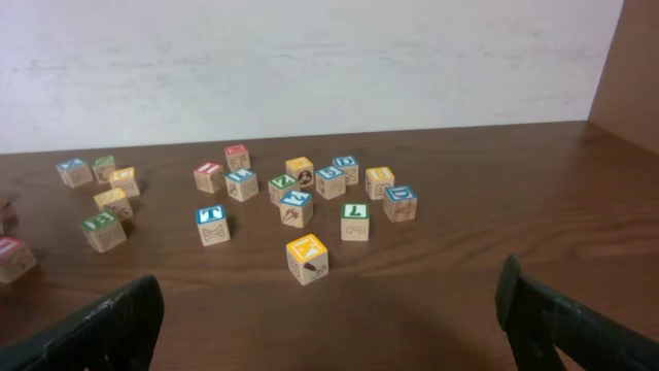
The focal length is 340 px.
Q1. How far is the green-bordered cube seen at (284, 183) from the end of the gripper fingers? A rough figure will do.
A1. 33cm.

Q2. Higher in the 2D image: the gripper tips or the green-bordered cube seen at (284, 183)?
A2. The green-bordered cube seen at (284, 183).

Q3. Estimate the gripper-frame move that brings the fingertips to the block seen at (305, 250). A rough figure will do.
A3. Left: 2cm, down: 11cm, forward: 19cm.

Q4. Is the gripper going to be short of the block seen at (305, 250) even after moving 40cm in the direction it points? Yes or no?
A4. No.

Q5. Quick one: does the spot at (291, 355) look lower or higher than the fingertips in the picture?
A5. Lower.

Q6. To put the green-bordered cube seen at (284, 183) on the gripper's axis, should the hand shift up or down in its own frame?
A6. Down.

